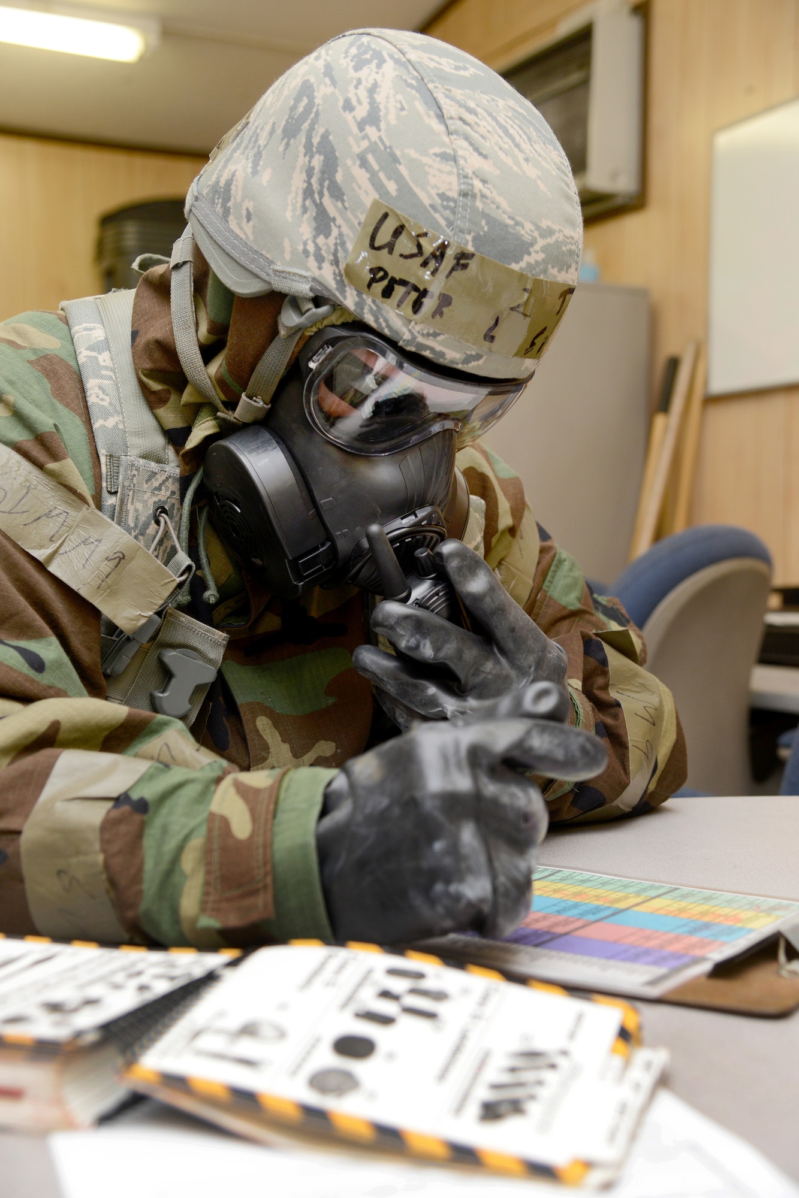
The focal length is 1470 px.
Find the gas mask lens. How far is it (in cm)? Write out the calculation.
Position in the image: (396, 398)
Endpoints: (305, 388), (506, 410)
Apparent size = sqrt((506 - 305)^2 + (410 - 388)^2) = 202 px
True size ≈ 14.5 cm
Distance = focal length * true size / apparent size = 1470 * 14.5 / 202 = 105.5 cm
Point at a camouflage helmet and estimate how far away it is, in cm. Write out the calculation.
Position in the image: (398, 201)
Endpoints: (229, 133), (575, 273)
Apparent size = sqrt((575 - 229)^2 + (273 - 133)^2) = 373 px
True size ≈ 25.9 cm
Distance = focal length * true size / apparent size = 1470 * 25.9 / 373 = 102.1 cm
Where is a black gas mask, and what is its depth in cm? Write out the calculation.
Position in the image: (350, 463)
Endpoints: (231, 550), (525, 380)
Apparent size = sqrt((525 - 231)^2 + (550 - 380)^2) = 340 px
True size ≈ 24.5 cm
Distance = focal length * true size / apparent size = 1470 * 24.5 / 340 = 105.9 cm
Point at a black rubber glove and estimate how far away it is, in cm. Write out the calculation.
Position in the image: (446, 822)
Endpoints: (331, 920), (566, 711)
Apparent size = sqrt((566 - 331)^2 + (920 - 711)^2) = 314 px
True size ≈ 17.2 cm
Distance = focal length * true size / apparent size = 1470 * 17.2 / 314 = 80.5 cm
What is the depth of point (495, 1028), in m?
0.721
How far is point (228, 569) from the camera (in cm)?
112.5
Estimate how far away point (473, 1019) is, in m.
0.726
